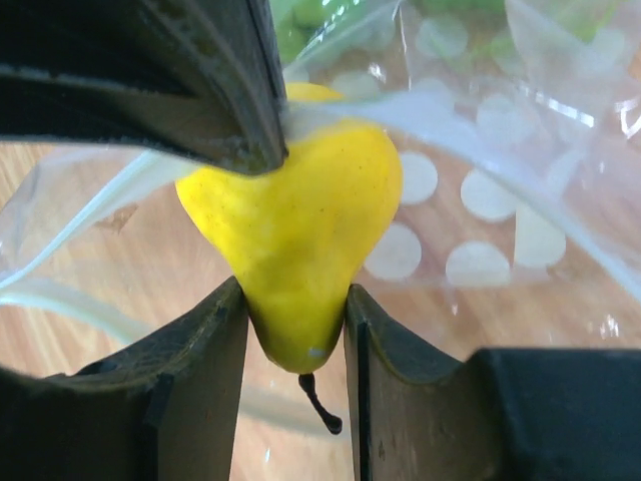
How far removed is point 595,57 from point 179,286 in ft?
0.831

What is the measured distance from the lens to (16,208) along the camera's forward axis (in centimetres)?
25.8

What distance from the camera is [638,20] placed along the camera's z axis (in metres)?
0.225

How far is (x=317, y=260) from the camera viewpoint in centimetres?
11.3

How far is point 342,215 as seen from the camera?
0.112 m

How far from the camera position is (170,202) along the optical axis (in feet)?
0.802

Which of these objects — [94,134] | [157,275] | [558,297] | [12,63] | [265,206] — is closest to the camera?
[12,63]

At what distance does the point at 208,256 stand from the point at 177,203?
0.036 m

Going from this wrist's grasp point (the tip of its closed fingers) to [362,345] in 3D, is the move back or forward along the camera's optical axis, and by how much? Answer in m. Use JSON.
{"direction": "back", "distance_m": 0.054}

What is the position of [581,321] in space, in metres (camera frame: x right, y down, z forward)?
(0.125, 0.038, 0.206)

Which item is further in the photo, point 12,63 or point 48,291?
point 48,291

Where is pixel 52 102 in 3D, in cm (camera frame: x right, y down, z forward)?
(-4.1, -2.1, 6.4)

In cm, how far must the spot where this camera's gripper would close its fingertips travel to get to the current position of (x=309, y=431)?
10.3

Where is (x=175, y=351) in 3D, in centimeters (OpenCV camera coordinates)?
(-2.9, 2.2, 8.5)

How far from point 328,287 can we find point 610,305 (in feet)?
0.537

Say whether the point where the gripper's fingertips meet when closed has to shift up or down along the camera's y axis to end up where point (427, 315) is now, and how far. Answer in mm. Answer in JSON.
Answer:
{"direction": "down", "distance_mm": 20}

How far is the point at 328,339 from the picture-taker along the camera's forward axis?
0.121m

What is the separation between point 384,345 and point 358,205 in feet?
0.132

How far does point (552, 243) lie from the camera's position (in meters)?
0.214

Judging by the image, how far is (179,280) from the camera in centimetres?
23.8

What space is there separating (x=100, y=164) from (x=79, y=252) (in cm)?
5.3

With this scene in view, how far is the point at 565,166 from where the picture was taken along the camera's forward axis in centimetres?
21.8

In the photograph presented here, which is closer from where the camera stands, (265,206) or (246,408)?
(265,206)

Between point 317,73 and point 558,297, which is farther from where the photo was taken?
point 317,73

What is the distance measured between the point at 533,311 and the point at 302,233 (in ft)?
0.499

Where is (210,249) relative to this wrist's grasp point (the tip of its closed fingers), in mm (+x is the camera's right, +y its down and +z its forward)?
(-52, -12, 89)

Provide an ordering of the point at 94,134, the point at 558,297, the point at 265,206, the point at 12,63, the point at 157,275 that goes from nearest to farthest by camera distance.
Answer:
the point at 12,63 < the point at 94,134 < the point at 265,206 < the point at 558,297 < the point at 157,275
